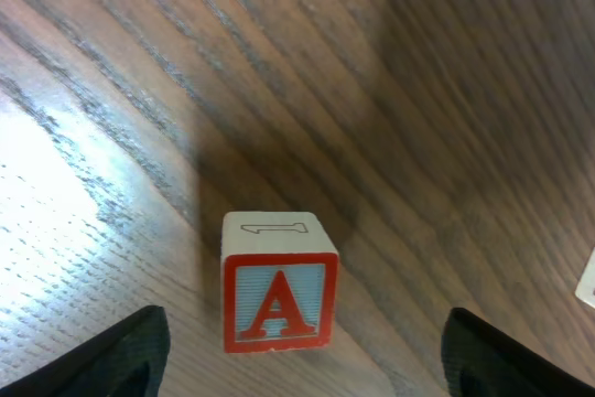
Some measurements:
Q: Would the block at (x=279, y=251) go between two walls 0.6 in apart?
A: no
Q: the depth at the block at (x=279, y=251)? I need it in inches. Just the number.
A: 3.5
